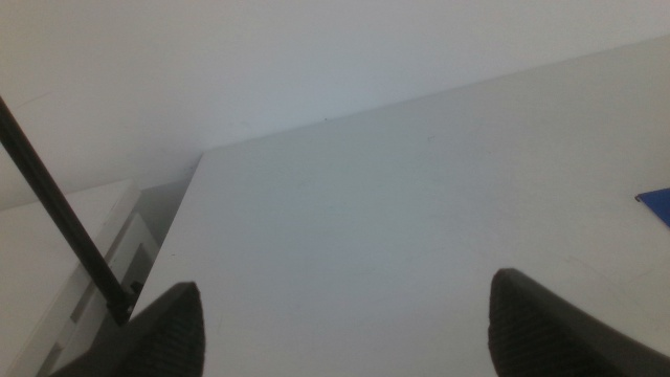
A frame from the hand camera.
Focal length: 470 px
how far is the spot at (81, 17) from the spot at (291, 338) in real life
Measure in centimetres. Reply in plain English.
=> The direct distance between the spot at (291, 338) and the spot at (81, 17) works out to 45.7 cm.
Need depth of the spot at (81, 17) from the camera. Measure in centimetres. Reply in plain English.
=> Seen from the camera, the spot at (81, 17) lies at a depth of 54.4 cm.
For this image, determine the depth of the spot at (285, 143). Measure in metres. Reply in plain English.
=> The camera sees the spot at (285, 143) at a depth of 0.596 m.
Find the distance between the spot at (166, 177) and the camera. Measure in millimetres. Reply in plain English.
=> In this image, the depth of the spot at (166, 177) is roughly 659 mm.
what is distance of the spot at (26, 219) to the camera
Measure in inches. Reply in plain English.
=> The spot at (26, 219) sits 23.3 in from the camera.
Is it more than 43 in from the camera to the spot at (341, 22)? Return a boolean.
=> False
